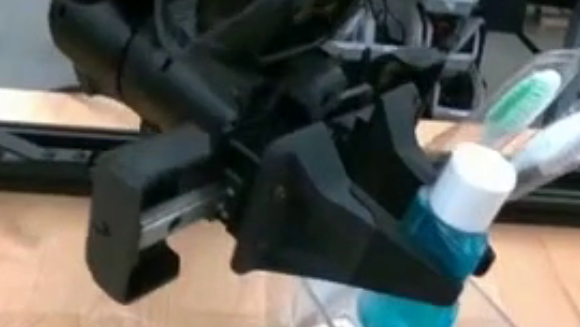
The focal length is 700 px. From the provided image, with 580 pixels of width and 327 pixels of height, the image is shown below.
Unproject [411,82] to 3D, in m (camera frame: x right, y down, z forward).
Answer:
(0.053, -0.034, 0.303)

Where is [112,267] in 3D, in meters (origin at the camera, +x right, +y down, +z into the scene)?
(-0.054, 0.032, 0.213)

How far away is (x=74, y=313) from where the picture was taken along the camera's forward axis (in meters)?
0.371

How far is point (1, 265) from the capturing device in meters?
0.408

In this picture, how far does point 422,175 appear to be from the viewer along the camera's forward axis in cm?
26.3

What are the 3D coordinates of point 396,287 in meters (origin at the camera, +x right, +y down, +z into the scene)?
(0.037, 0.043, 0.235)

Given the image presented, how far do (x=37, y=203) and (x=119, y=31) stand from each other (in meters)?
0.232

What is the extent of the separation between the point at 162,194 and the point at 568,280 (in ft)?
1.017

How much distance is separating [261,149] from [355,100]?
5.7cm

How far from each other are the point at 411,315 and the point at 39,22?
3.784 m

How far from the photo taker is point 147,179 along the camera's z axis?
0.663 ft

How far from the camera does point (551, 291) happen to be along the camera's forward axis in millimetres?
415

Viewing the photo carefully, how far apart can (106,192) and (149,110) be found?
7.9 centimetres

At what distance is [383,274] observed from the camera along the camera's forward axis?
0.235 m

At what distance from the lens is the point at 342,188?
0.236 meters

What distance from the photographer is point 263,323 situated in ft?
1.219

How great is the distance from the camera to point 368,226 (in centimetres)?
23.0
